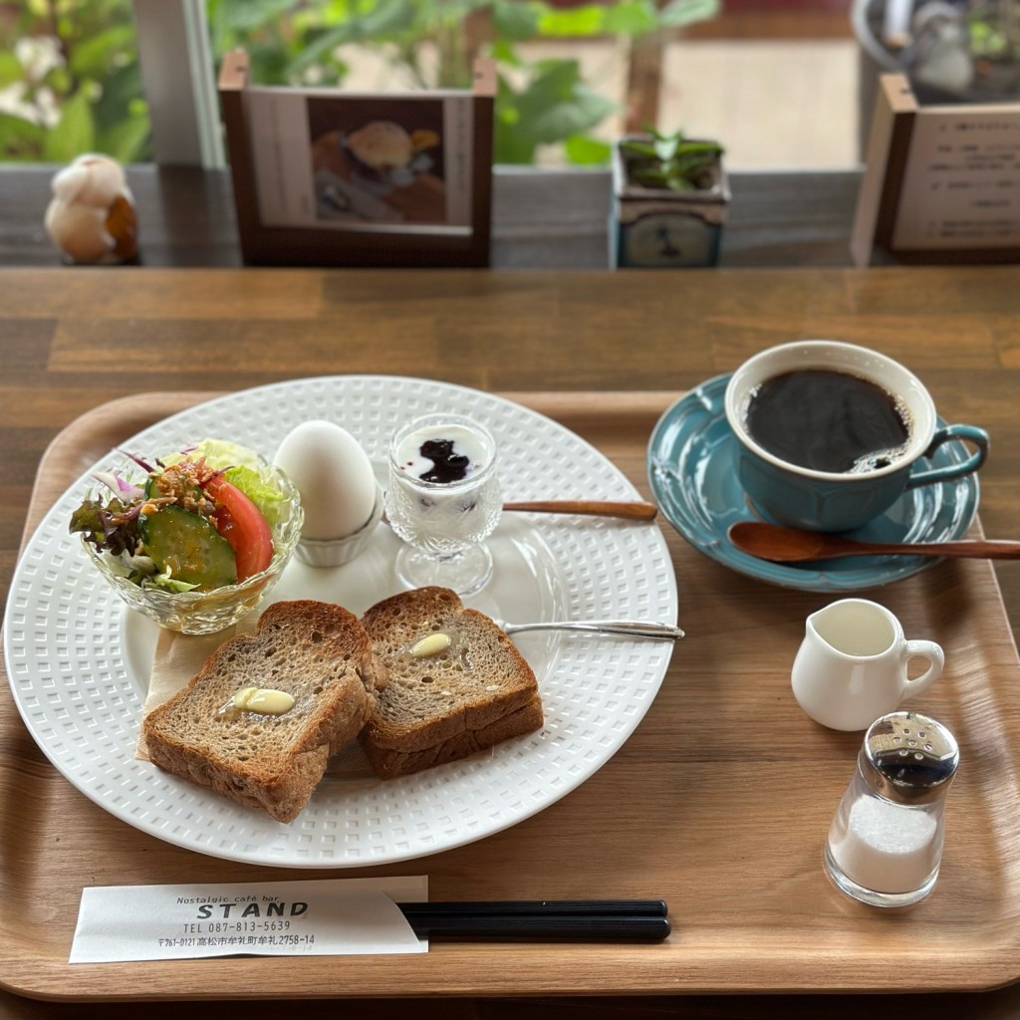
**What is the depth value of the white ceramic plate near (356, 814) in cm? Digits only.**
72.5

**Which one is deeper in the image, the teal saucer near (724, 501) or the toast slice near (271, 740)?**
teal saucer

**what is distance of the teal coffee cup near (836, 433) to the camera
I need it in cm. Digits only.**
82.7

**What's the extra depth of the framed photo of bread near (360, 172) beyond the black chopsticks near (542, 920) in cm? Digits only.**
30.1

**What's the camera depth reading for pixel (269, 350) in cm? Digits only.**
96.5

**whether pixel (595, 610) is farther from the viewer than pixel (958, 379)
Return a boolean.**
false

